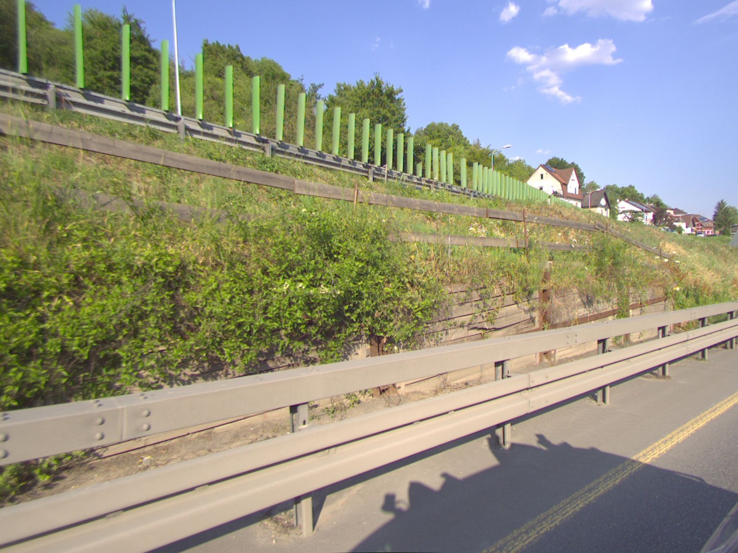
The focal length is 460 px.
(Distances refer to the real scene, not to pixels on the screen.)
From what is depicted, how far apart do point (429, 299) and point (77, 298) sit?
345 cm

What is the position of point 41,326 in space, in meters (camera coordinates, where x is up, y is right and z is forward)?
(-0.31, -2.13, 3.08)

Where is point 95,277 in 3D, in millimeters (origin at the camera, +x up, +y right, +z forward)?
(-4, -2095, 3621)

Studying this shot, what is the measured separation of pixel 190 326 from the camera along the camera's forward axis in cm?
393

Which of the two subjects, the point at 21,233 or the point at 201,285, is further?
the point at 201,285

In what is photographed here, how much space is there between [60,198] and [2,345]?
1227 millimetres

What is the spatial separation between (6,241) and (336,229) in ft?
8.54

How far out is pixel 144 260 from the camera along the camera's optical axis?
3496 millimetres

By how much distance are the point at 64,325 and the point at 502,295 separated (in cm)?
547

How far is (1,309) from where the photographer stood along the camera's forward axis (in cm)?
298

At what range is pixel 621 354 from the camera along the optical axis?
871 centimetres

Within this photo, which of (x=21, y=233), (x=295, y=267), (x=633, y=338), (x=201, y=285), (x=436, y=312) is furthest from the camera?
(x=633, y=338)

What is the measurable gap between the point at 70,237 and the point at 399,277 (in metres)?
3.14

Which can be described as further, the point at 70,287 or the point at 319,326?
the point at 319,326

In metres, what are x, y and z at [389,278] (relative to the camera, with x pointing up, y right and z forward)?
(-0.02, 0.23, 5.15)

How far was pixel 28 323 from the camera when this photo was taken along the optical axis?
3.03 m

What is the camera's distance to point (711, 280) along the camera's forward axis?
1564cm

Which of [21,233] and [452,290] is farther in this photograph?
[452,290]

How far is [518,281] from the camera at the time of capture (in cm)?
714

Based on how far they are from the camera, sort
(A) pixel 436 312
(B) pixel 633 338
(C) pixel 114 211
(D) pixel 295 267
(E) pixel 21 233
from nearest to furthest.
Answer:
(E) pixel 21 233
(C) pixel 114 211
(D) pixel 295 267
(A) pixel 436 312
(B) pixel 633 338

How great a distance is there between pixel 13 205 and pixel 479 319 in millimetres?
5259

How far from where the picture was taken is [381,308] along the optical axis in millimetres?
5004

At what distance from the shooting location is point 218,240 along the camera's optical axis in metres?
3.96
